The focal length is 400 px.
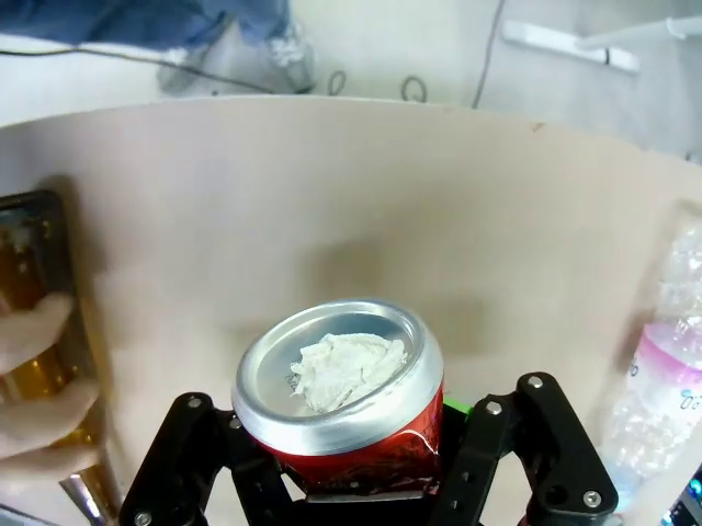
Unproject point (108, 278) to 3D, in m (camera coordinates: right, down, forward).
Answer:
(-0.103, 0.003, 0.149)

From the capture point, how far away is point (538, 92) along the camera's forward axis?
35.62 inches

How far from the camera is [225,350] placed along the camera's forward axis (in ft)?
0.53

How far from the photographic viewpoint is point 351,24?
2.777ft

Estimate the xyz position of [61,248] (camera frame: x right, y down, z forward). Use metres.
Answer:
(-0.120, -0.010, 0.136)

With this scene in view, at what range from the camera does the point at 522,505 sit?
8.30 inches

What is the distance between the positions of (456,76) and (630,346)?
911 millimetres

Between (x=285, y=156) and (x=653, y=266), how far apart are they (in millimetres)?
178

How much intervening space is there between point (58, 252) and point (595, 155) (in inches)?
8.87

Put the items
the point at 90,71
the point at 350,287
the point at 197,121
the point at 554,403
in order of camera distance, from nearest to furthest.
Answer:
1. the point at 554,403
2. the point at 197,121
3. the point at 350,287
4. the point at 90,71

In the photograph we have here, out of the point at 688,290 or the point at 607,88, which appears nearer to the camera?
the point at 688,290

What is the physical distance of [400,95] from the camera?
3.012 feet

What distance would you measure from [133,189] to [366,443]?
0.404 ft

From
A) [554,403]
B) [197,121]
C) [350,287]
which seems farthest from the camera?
[350,287]

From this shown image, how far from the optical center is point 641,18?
80.1 cm

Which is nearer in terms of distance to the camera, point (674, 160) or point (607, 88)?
point (674, 160)

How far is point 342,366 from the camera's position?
0.341 ft

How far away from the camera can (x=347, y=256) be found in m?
0.15

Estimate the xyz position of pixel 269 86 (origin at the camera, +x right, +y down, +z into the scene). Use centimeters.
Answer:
(-20.1, -45.8, 90.8)

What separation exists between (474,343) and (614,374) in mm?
93

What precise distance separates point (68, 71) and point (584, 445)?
1.31 m

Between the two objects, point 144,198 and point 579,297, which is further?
point 579,297

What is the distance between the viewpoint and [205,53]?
2.787ft
